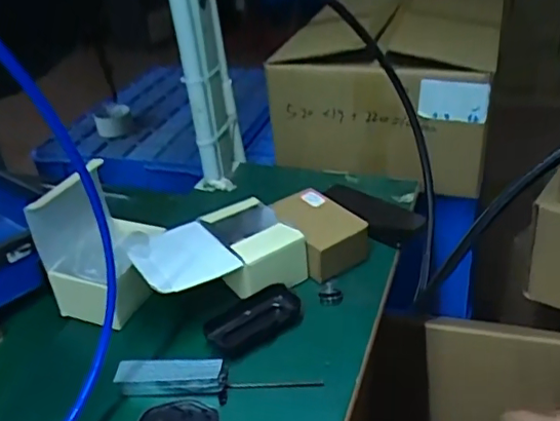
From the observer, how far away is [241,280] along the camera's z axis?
0.67 meters

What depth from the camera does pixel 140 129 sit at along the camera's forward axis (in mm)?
1319

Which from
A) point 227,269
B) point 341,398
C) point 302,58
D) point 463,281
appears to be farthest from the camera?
point 463,281

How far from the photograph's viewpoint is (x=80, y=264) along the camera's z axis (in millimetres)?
658

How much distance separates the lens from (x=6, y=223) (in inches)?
33.93

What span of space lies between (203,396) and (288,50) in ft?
1.83

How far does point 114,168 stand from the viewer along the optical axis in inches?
46.27

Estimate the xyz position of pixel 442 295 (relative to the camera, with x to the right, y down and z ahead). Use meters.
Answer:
(0.305, 0.159, 1.076)

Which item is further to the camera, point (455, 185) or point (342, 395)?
point (455, 185)

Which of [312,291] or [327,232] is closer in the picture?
[312,291]

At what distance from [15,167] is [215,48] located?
0.58m

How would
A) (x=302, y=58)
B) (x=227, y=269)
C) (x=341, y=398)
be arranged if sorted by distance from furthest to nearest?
(x=302, y=58), (x=227, y=269), (x=341, y=398)

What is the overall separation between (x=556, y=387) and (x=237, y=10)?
5.855 feet

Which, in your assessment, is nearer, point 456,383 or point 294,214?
point 294,214

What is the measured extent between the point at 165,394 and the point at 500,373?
63.2 cm

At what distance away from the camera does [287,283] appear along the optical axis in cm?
69.1

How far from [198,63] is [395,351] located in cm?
54.6

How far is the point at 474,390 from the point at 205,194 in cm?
56.5

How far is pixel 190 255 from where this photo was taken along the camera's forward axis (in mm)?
658

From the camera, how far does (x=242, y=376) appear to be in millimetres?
593

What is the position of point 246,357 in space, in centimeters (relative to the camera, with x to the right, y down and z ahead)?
(-3.6, 15.7, 61.1)

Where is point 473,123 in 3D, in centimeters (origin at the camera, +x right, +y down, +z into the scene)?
(30.3, -13.6, 89.8)

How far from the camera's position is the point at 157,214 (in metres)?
0.98
